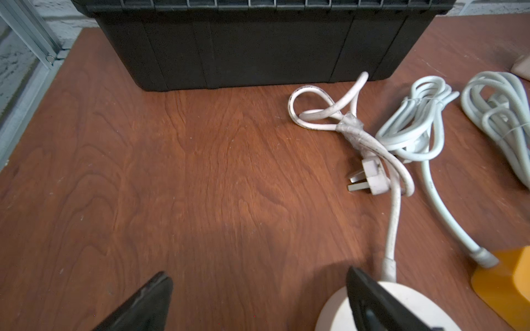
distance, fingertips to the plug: 14.4cm
